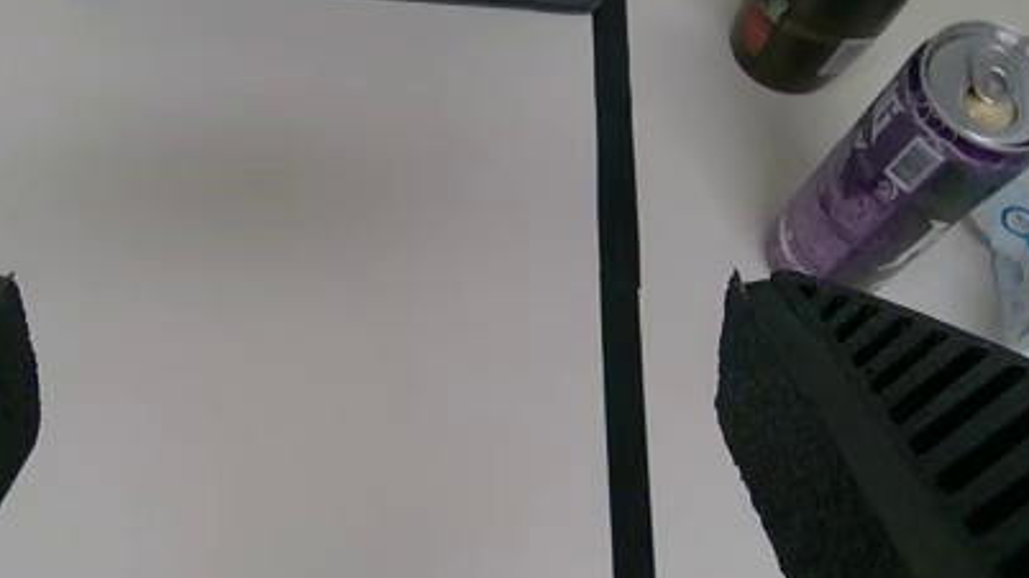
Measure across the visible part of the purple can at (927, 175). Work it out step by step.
True size ≈ 5.2 cm
Opposite edges: (861, 119), (969, 210)
Apparent size = sqrt((969 - 861)^2 + (210 - 119)^2) = 141 px
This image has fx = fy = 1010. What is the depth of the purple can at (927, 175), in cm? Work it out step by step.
Distance = focal length * true size / apparent size = 1010 * 5.2 / 141 = 37.2 cm
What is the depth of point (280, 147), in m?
0.493
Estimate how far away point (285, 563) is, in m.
0.411
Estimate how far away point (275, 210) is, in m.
0.478
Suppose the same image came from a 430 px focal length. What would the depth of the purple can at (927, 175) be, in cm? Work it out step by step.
Distance = focal length * true size / apparent size = 430 * 5.2 / 141 = 15.9 cm
